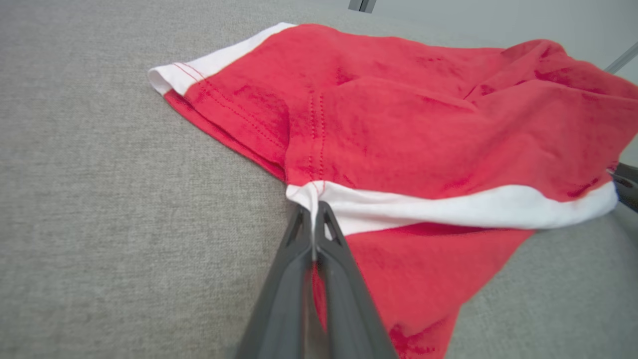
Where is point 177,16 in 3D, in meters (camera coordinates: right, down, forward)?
(-0.118, -0.146, 0.195)

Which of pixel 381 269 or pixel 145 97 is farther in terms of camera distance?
pixel 145 97

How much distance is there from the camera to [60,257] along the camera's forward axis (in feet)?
0.295

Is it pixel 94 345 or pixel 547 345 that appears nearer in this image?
pixel 94 345

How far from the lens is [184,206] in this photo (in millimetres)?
111

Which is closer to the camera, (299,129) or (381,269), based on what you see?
(381,269)

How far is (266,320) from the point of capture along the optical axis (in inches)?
2.25

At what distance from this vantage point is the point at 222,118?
0.133 m

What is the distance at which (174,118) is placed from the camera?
13.3 cm

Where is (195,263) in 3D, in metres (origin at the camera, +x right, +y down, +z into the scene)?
(-0.053, 0.030, 0.102)

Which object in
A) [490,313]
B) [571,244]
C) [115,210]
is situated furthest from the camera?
[571,244]

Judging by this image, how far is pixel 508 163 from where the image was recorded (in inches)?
5.55

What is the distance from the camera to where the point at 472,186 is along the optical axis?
137 mm

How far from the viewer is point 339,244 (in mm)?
82

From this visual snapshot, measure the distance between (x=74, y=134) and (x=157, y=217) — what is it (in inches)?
2.55

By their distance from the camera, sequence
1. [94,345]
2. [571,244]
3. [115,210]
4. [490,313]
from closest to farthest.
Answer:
1. [94,345]
2. [115,210]
3. [490,313]
4. [571,244]

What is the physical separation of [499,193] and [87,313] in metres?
0.195

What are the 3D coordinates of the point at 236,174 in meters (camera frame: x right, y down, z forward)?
(-0.043, -0.009, 0.125)

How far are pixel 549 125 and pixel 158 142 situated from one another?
0.240 m

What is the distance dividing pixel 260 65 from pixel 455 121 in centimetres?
12.1

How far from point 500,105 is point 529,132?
0.084 feet

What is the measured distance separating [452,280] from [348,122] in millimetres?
92

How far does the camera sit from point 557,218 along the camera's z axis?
0.142 metres
